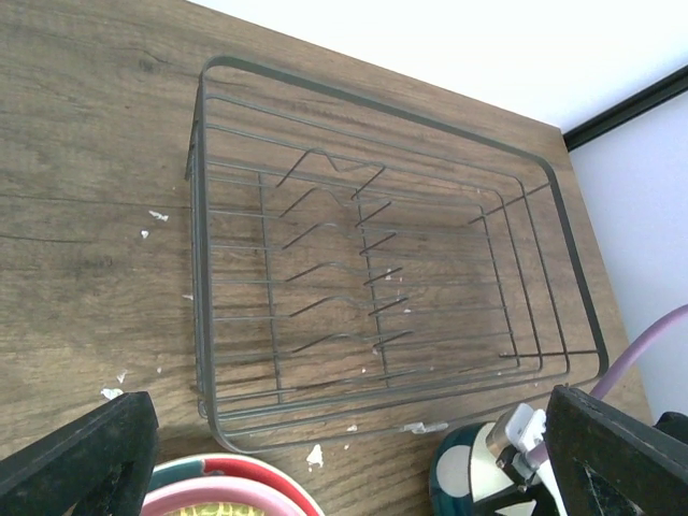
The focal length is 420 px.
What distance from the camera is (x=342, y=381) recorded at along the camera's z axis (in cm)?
38.4

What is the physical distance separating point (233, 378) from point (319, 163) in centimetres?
23.7

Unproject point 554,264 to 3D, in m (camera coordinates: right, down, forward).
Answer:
(0.316, 0.005, 0.644)

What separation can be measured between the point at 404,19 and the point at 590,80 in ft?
1.20

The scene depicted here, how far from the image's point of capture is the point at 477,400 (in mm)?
471

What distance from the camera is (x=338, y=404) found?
0.38 metres

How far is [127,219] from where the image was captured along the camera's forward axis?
0.33 m

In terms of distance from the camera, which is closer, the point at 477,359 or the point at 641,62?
the point at 477,359

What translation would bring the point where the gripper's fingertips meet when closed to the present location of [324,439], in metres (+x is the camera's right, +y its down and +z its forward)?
(-0.021, 0.115, 0.260)

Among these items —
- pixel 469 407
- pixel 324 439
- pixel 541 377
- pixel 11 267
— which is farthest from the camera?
pixel 541 377

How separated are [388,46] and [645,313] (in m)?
0.62

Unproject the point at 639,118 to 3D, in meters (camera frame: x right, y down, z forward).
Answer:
(0.518, -0.255, 0.742)

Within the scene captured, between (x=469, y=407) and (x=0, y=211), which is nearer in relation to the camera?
(x=0, y=211)

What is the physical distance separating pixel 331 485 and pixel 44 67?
1.333 ft

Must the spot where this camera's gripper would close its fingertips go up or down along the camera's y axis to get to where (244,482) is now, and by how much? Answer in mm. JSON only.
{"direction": "down", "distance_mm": 111}

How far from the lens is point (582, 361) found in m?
0.61

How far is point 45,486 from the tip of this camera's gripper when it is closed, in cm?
5.6

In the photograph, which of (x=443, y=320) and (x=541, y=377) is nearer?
(x=443, y=320)

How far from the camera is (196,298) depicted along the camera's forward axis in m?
0.33

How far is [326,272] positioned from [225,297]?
0.340 ft

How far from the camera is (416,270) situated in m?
0.48

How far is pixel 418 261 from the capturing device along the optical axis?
48.5 cm

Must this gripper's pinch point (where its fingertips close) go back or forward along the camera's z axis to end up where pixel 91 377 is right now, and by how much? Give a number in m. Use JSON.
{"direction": "forward", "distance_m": 0.186}

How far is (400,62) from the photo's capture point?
0.56m

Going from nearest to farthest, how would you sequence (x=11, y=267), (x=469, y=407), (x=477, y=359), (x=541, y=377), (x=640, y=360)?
(x=11, y=267) < (x=469, y=407) < (x=477, y=359) < (x=541, y=377) < (x=640, y=360)

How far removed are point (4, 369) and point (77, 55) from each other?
251 millimetres

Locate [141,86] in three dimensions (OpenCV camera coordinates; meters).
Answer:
(-0.181, -0.153, 0.364)
